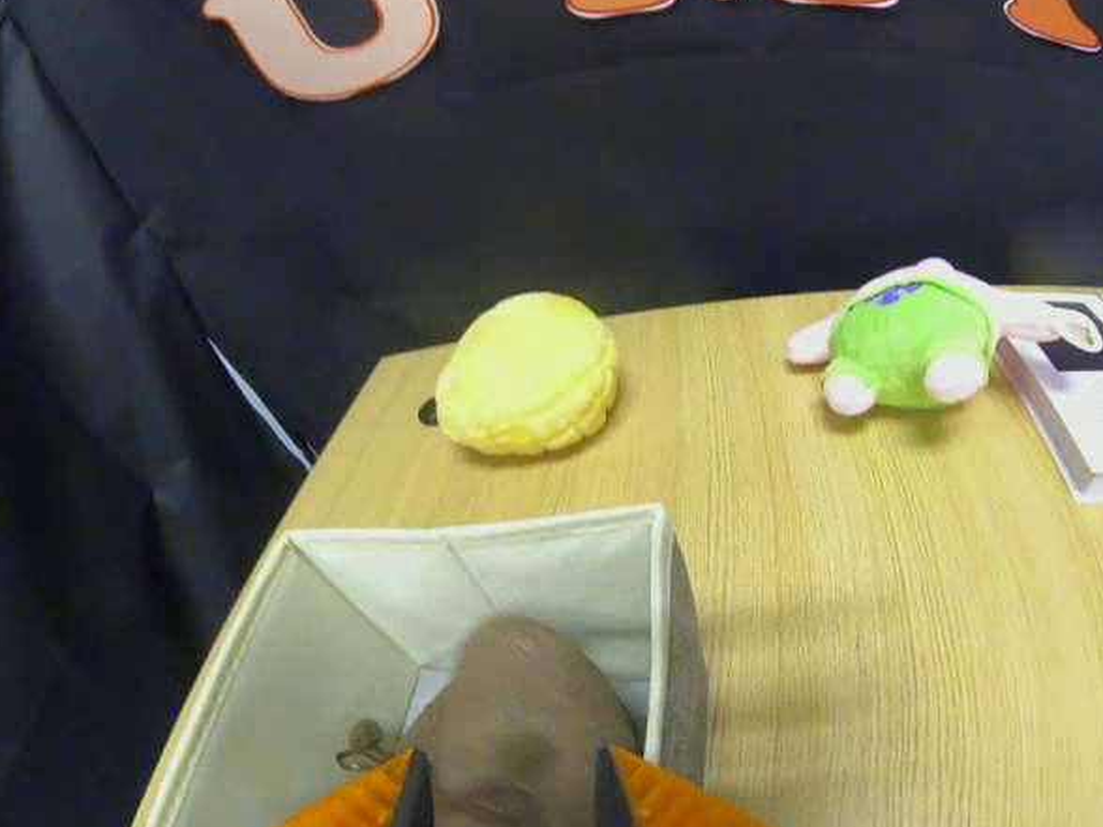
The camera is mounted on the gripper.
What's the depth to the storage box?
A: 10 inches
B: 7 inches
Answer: A
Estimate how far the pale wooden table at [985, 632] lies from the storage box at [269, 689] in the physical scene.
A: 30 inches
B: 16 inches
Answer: B
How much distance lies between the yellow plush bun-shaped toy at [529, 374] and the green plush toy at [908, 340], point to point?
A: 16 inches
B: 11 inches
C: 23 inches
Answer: B
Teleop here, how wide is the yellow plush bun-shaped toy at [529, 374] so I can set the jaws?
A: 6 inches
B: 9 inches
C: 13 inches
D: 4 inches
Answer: A
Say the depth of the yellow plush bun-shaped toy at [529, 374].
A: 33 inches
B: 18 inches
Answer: B
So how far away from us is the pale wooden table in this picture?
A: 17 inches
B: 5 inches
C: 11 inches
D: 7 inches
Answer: C
